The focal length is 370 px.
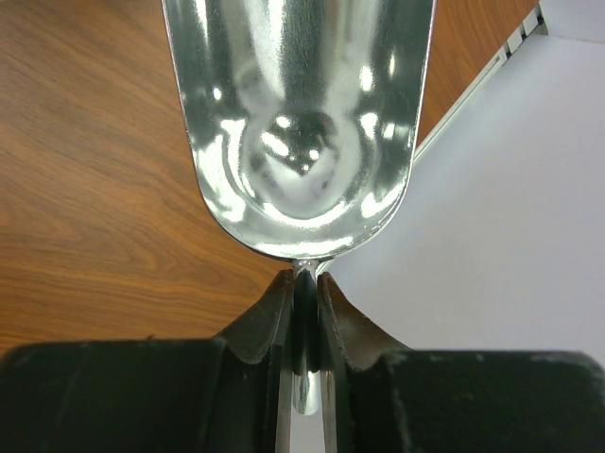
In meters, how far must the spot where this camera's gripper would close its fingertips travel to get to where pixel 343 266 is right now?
0.424

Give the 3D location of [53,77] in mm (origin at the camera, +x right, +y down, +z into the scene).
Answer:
(-185, -111, 264)

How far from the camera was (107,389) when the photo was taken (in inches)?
1.26

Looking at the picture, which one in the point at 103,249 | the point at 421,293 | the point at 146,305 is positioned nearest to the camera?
the point at 103,249

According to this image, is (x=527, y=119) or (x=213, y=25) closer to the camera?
(x=213, y=25)

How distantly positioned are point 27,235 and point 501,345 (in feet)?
1.540

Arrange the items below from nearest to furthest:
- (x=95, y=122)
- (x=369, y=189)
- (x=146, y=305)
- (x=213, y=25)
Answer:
(x=213, y=25) → (x=369, y=189) → (x=95, y=122) → (x=146, y=305)

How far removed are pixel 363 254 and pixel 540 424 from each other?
1.731 feet

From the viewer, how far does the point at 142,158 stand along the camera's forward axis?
1.065ft

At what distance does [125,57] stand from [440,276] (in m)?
0.408

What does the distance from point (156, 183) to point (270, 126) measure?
0.281 metres

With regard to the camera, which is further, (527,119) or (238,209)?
(527,119)

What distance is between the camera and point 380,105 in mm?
98

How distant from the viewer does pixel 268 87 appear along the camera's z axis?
0.300 ft

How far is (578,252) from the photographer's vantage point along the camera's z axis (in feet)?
1.274

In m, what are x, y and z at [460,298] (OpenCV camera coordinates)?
(0.181, 0.080, 0.444)

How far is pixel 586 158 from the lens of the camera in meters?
0.421

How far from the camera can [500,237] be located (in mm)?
445

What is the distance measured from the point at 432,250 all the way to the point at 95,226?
39.1 centimetres

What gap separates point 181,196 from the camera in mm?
362

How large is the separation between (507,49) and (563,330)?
0.375m

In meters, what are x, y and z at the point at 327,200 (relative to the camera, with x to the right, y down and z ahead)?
(0.005, -0.009, 0.107)

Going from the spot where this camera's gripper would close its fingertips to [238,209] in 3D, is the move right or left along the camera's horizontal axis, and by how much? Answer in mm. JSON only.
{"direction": "left", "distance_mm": 18}

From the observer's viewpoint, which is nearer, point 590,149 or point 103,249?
point 103,249

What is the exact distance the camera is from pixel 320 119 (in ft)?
0.318

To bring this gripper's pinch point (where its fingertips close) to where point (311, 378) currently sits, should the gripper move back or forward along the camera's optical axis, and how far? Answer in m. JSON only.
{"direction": "back", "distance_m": 0.035}

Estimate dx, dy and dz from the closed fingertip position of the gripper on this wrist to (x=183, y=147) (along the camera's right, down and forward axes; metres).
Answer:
(-0.113, -0.095, 0.188)
